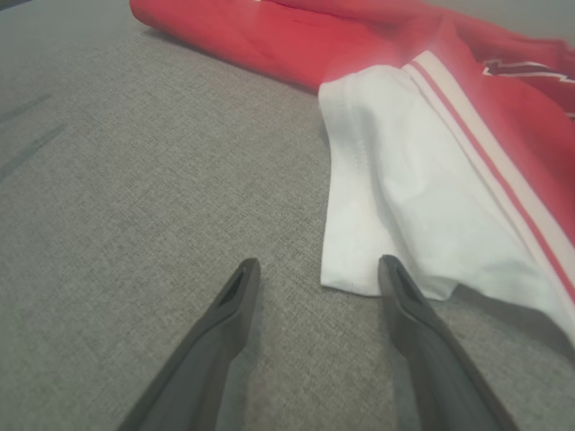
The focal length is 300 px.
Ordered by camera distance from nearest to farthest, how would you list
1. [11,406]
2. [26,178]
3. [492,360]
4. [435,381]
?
1. [435,381]
2. [492,360]
3. [11,406]
4. [26,178]

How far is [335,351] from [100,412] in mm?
76

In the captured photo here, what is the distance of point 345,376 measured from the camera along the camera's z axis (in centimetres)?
8.7

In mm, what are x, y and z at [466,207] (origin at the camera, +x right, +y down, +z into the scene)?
(57, -3, 91)

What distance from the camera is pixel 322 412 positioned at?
84 mm

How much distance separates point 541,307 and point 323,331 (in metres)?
0.062

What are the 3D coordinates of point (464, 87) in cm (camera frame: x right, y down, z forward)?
(8.4, -6.1, 13.3)

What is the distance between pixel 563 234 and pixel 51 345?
0.617 feet

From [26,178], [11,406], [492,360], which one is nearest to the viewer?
[492,360]

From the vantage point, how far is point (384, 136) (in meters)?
0.110

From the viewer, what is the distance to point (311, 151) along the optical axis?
141mm

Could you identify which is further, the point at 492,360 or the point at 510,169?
the point at 510,169

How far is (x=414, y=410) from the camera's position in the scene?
0.262ft

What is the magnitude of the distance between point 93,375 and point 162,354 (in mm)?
25

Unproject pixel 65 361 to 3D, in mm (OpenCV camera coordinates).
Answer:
(-76, 51, 107)

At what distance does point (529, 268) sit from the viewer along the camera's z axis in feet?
0.250

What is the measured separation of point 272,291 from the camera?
0.105 meters

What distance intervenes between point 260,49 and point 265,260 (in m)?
0.141

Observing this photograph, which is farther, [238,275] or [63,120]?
[63,120]

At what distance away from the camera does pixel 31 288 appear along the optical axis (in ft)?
0.412

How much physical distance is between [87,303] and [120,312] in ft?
0.051

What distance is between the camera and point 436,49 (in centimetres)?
14.6
